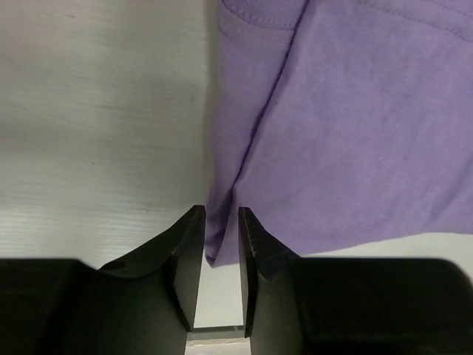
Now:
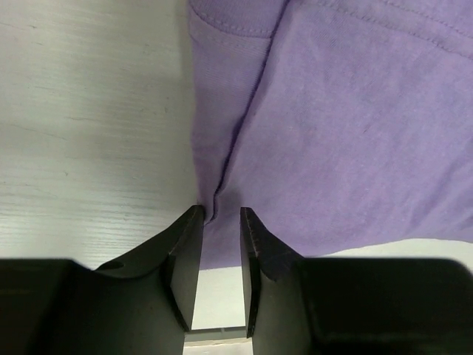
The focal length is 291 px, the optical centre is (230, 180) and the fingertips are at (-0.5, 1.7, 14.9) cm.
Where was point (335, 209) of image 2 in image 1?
[355, 204]
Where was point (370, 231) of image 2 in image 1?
[390, 226]
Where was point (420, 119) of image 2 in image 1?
[438, 110]
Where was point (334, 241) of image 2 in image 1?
[354, 237]
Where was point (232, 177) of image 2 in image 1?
[252, 169]
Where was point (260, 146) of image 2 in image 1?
[281, 137]
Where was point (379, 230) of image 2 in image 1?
[398, 225]
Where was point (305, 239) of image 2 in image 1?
[326, 236]
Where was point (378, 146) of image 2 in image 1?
[396, 138]
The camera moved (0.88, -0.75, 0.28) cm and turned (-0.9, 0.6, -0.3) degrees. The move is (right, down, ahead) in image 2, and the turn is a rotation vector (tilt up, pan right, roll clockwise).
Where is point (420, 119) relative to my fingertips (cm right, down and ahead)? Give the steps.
Match in image 1: (438, 110)
Lens distortion: small
Corrected for the turn = (438, 110) rotated by (0.9, -0.6, 0.3) degrees = (435, 107)
Parallax in x = 435 − 420 = 15 px
Pixels from centre = 435 − 230 = 205 px
Depth = (focal length × move right − pixels from centre × move ahead) / parallax = (291 × 0.88 − 205 × 0.28) / 15 = (256.08 − 57.4) / 15 = 198.68 / 15 = 13.2 cm
Right of the camera = (x − centre x) × depth / focal length = (420 − 230) × 13.2 / 291 = 8.6 cm
Down from the camera = (y − centre y) × depth / focal length = (119 − 180) × 13.2 / 291 = -2.8 cm
From the fingertips = (right, down, depth) − fingertips = (8.6, -2.8, 13.2) − (-0.5, 1.7, 14.9) = (9.1, -4.5, -1.7) cm
Between the fingers? no
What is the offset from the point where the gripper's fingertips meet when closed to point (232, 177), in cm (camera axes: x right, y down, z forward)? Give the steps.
Match in image 1: (252, 169)
Lens distortion: small
Corrected for the turn = (252, 169) rotated by (0.9, -0.6, 0.3) degrees = (249, 165)
Parallax in x = 249 − 232 = 17 px
Pixels from centre = 249 − 230 = 19 px
Depth = (focal length × move right − pixels from centre × move ahead) / parallax = (291 × 0.88 − 19 × 0.28) / 17 = (256.08 − 5.32) / 17 = 250.76 / 17 = 14.8 cm
Right of the camera = (x − centre x) × depth / focal length = (232 − 230) × 14.8 / 291 = 0.1 cm
Down from the camera = (y − centre y) × depth / focal length = (177 − 180) × 14.8 / 291 = -0.2 cm
From the fingertips = (right, down, depth) − fingertips = (0.1, -0.2, 14.8) − (-0.5, 1.7, 14.9) = (0.6, -1.9, -0.1) cm
Between the fingers? maybe
